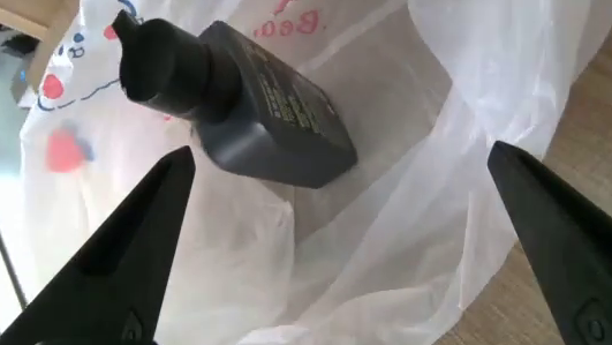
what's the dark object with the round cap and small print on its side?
It's a bottle.
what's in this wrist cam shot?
A dark bottle lies on a white plastic bag with red and blue printing, with two black gripper fingers at the sides of the frame.
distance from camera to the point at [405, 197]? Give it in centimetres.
The point at [405, 197] lies at roughly 19.0 centimeters from the camera.
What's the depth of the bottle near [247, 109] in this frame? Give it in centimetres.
The bottle near [247, 109] appears at a camera distance of 15.2 centimeters.
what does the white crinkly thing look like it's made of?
It looks like thin, translucent plastic.
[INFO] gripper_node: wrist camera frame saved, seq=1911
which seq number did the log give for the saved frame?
The log gives seq 1911.
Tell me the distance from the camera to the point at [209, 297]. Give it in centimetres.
The z-distance from the camera to the point at [209, 297] is 22.3 centimeters.
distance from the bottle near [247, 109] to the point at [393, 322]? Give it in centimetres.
From the bottle near [247, 109] to the point at [393, 322] it is 10.4 centimeters.
